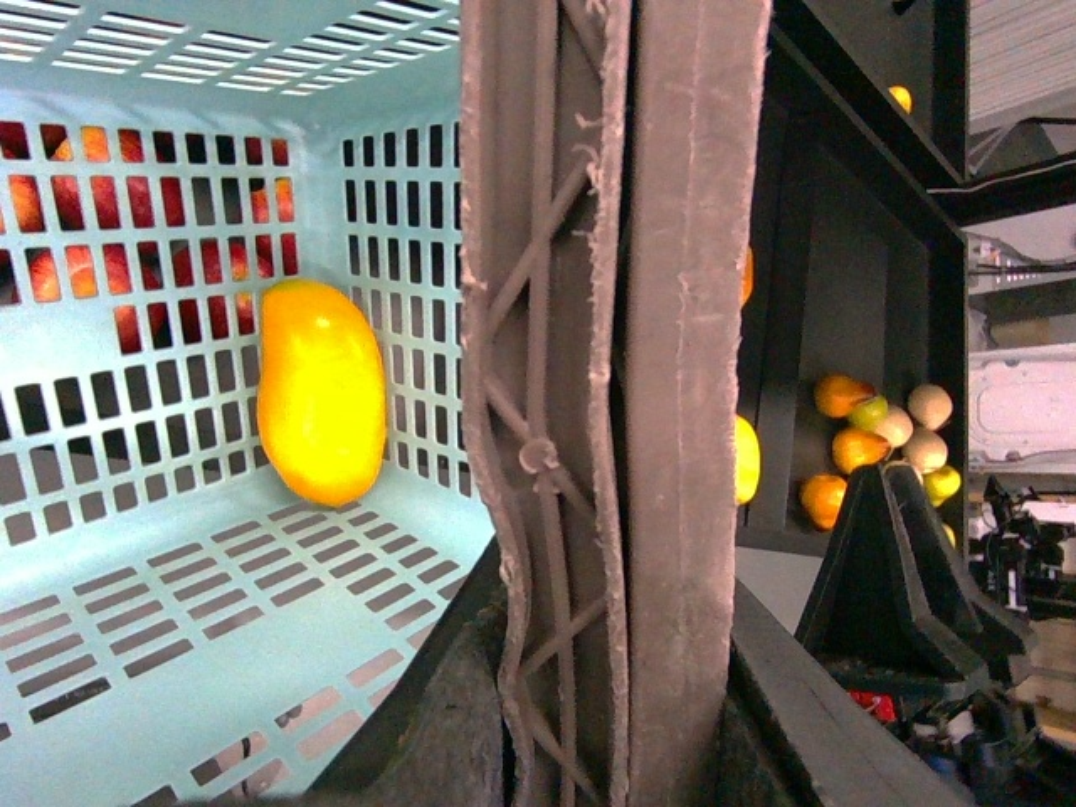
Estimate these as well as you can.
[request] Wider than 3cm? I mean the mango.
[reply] yes
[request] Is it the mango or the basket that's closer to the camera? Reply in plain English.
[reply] I'd say the basket.
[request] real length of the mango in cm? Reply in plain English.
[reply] About 11.3cm.
